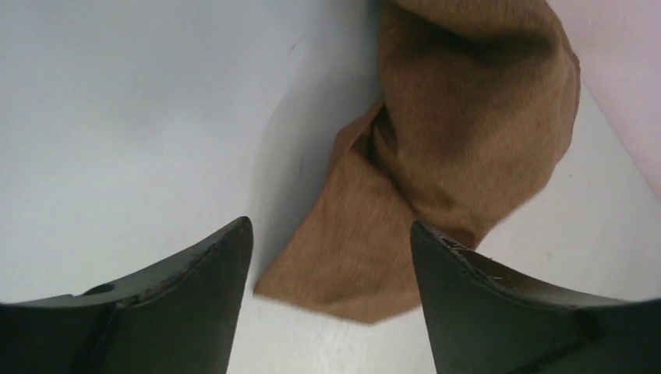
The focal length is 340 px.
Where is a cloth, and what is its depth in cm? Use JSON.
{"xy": [448, 153], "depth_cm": 17.3}
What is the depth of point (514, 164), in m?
0.171
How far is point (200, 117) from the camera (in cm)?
18.0
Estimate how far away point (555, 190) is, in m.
0.363
